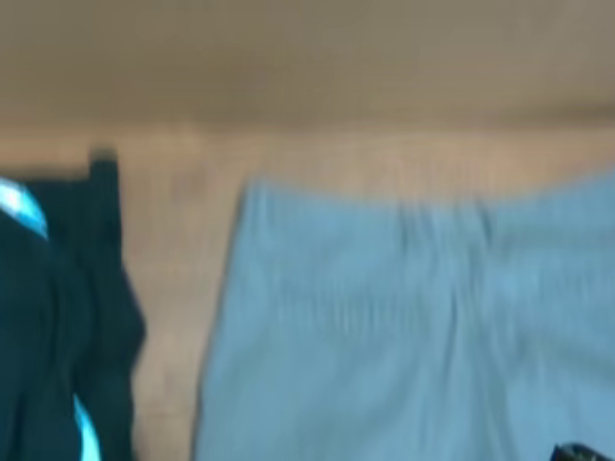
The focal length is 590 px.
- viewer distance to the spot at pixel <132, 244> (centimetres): 54.0
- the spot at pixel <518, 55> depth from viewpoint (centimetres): 52.9
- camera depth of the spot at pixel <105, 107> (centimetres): 56.1
